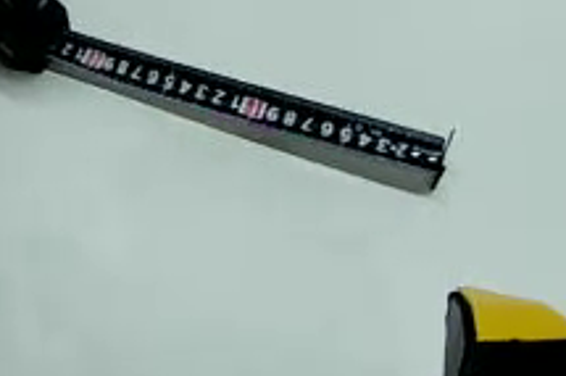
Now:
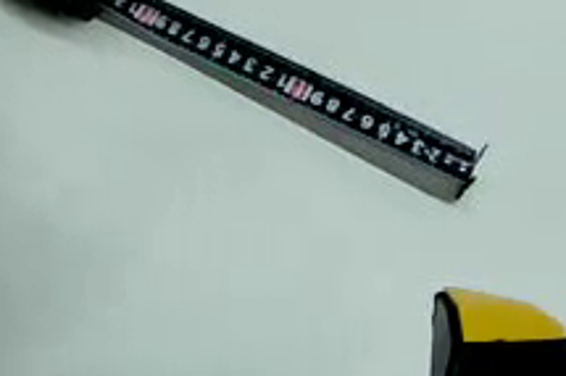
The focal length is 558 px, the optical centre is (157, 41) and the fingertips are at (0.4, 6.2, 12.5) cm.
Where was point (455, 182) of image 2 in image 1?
[426, 174]
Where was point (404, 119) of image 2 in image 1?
[364, 120]
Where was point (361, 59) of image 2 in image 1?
[308, 67]
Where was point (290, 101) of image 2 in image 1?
[247, 121]
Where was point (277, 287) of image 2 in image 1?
[258, 307]
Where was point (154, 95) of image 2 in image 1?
[114, 135]
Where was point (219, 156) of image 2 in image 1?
[183, 186]
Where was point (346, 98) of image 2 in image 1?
[302, 109]
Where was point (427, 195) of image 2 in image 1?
[399, 191]
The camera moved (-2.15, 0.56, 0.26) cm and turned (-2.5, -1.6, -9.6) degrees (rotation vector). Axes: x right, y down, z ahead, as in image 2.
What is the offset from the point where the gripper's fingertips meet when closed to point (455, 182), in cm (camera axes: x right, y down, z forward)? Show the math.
Same point in image 1: (426, 174)
Lens distortion: too large to triangulate
Depth ≈ 24.1 cm
Right of the camera ≈ 14.7 cm
Down from the camera ≈ 7.0 cm
From the fingertips = (right, down, depth) − fingertips = (14.7, 7.0, 24.1) − (0.4, 6.2, 12.5) = (14.3, 0.8, 11.6) cm
Would closing now pinch that exact spot? no
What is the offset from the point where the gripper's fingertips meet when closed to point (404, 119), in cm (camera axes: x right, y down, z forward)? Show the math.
Same point in image 1: (364, 120)
Lens distortion: too large to triangulate
Depth ≈ 26.4 cm
Right of the camera ≈ 12.6 cm
Down from the camera ≈ 4.0 cm
From the fingertips = (right, down, depth) − fingertips = (12.6, 4.0, 26.4) − (0.4, 6.2, 12.5) = (12.2, -2.2, 13.9) cm
Would closing now pinch that exact spot? no
